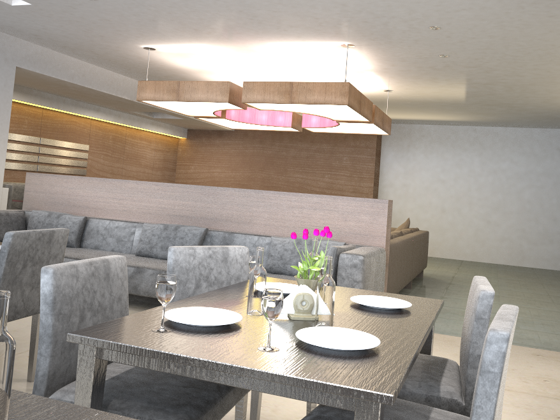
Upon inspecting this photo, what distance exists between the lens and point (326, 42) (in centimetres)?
539

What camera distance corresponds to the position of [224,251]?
7.82 feet

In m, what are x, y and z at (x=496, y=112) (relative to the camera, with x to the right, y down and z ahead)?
(3.40, -1.52, 8.64)

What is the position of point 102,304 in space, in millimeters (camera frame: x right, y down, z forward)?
(-530, 279, 1741)

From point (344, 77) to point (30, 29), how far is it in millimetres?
3602

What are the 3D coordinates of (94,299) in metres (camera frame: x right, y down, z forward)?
(-0.54, 0.26, 1.70)

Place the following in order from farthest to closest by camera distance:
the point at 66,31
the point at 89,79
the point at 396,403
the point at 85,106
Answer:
1. the point at 85,106
2. the point at 89,79
3. the point at 66,31
4. the point at 396,403

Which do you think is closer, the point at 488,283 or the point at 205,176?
the point at 488,283

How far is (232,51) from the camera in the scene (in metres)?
6.07

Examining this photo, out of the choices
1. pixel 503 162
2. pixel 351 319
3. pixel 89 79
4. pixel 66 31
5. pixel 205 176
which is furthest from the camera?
pixel 205 176

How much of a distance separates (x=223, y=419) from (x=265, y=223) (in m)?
2.54

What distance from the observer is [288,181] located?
11133 mm

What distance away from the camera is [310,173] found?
36.0 feet

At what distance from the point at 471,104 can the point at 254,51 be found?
373cm

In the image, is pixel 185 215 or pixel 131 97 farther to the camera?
pixel 131 97

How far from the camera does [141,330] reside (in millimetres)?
1463

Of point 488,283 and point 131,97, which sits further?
point 131,97

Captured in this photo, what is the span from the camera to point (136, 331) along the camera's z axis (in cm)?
145

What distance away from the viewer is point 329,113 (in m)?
6.10

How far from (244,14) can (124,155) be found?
6209 mm

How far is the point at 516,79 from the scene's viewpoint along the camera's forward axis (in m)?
6.29

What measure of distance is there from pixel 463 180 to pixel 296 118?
4.16 metres

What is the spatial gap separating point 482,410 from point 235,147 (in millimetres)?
10589
